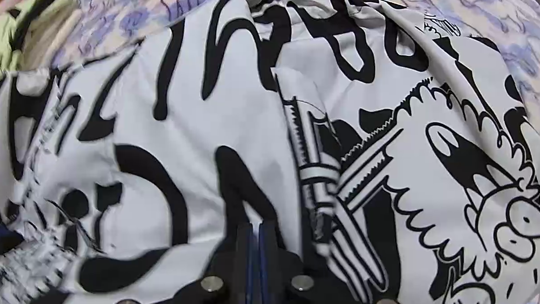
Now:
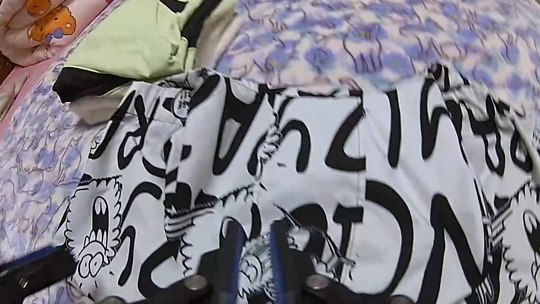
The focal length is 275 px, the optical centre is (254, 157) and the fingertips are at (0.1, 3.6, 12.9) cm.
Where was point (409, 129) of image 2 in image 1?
[189, 62]
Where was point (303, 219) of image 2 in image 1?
[71, 211]
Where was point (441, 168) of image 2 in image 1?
[227, 106]
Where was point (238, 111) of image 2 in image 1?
[30, 106]
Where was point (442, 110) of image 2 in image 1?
[239, 23]
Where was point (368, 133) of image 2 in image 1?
[133, 83]
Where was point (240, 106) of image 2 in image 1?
[29, 100]
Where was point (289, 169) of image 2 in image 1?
[51, 154]
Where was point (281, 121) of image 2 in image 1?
[62, 101]
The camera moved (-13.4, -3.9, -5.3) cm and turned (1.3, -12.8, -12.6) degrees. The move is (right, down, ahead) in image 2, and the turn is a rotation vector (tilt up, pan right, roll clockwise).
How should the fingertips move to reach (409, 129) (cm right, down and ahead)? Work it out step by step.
In image 1: (189, 62)
Lens distortion: too large to triangulate
Estimated depth ≈ 22.1 cm
Right of the camera ≈ 14.1 cm
Down from the camera ≈ -2.6 cm
From the fingertips = (right, down, depth) - fingertips = (14.1, -2.6, 22.1) - (0.1, 3.6, 12.9) = (14.0, -6.2, 9.2) cm
Between the fingers? no
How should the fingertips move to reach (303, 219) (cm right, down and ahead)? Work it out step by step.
In image 1: (71, 211)
Lens distortion: too large to triangulate
Estimated depth ≈ 22.2 cm
Right of the camera = (x - centre x) · depth / focal length = (303 - 254) · 22.2 / 275 = 4.0 cm
Down from the camera = (y - centre y) · depth / focal length = (219 - 157) · 22.2 / 275 = 5.0 cm
From the fingertips = (right, down, depth) - fingertips = (4.0, 5.0, 22.2) - (0.1, 3.6, 12.9) = (3.9, 1.4, 9.3) cm
Between the fingers? no
